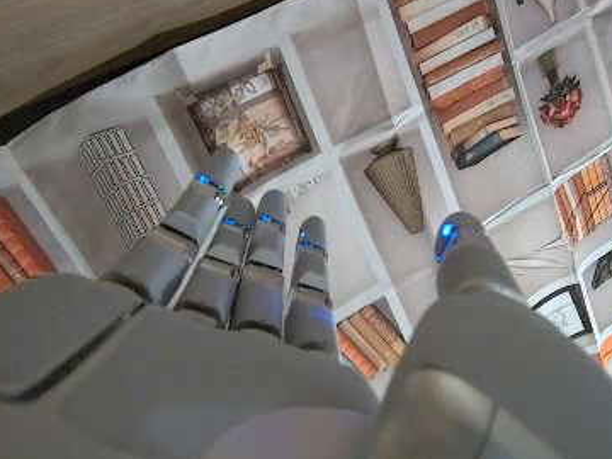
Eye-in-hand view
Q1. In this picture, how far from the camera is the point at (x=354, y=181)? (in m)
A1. I'd estimate 0.548 m.

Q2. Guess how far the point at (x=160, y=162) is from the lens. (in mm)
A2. 473 mm or so.

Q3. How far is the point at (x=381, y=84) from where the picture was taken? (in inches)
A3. Around 20.4 in.

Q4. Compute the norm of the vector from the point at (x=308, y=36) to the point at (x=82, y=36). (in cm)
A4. About 25.6 cm apart.

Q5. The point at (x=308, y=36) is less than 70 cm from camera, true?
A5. Yes

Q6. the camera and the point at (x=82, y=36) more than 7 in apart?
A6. Yes

